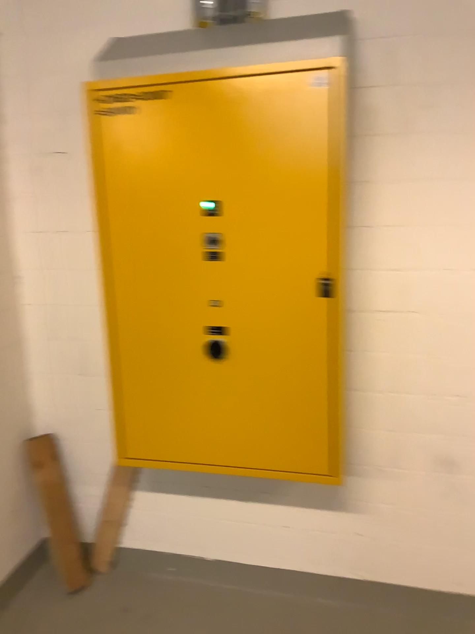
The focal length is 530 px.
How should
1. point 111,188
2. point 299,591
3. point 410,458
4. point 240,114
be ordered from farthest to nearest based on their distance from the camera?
point 299,591 > point 410,458 > point 111,188 > point 240,114

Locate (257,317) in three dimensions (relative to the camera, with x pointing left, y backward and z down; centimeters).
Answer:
(-7, -167, 2)

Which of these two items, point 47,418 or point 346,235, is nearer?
point 346,235

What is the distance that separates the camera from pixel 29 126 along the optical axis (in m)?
2.03

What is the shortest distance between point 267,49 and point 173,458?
136 centimetres

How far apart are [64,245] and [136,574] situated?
143 centimetres

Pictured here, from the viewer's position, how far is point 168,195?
5.40 feet

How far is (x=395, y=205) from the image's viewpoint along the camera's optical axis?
1.81m

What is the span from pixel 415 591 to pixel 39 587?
156 cm

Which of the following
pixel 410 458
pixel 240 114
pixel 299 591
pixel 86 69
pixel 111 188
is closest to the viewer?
pixel 240 114

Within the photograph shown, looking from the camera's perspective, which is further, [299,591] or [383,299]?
[299,591]

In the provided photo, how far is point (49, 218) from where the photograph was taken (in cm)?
208

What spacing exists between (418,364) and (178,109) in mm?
1195

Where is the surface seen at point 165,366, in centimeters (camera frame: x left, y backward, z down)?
(24, -177, 19)

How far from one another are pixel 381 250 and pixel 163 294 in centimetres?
78

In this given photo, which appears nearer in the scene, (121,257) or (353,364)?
(121,257)

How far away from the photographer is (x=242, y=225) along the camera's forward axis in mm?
1618

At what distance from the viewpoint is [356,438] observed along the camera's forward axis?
78.9 inches

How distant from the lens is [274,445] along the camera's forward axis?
174 cm

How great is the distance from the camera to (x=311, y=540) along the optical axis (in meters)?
2.13

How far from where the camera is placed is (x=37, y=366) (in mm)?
2232

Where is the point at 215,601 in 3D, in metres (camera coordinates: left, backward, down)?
(0.09, -2.14, 1.18)

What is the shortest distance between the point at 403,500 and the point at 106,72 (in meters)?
1.84
